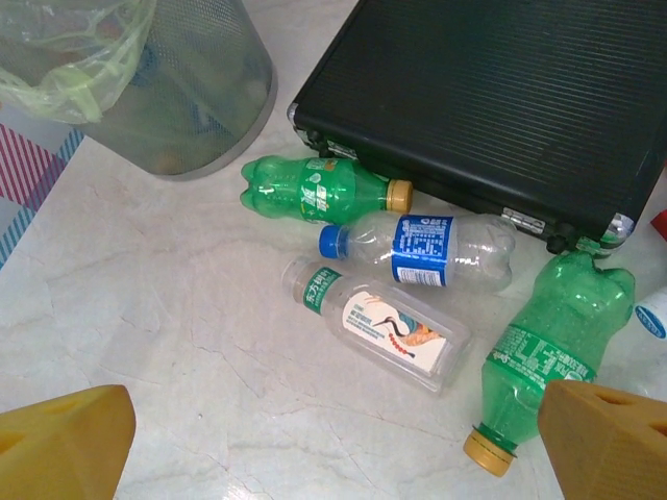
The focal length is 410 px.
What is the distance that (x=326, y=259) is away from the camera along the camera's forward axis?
15.48 inches

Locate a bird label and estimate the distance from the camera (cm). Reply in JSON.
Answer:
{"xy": [380, 324], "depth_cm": 29.9}

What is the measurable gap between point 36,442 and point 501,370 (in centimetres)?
26.5

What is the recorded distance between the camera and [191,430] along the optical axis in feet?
1.254

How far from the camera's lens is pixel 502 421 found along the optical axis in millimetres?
267

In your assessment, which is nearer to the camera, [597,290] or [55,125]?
[597,290]

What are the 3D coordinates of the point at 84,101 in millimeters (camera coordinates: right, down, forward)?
(-192, -118, 319)

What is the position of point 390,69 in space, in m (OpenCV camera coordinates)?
(0.055, -0.164, 0.366)

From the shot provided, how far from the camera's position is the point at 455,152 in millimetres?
320

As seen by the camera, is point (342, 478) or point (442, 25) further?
point (442, 25)

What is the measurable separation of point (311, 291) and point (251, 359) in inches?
4.02

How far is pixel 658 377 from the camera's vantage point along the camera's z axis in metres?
0.285

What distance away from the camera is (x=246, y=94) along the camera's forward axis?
0.430 m

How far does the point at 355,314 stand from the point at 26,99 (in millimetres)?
309

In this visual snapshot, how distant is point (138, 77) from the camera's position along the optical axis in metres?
0.330

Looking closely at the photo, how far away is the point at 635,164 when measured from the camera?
27.5 centimetres

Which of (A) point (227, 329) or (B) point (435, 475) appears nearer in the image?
(B) point (435, 475)
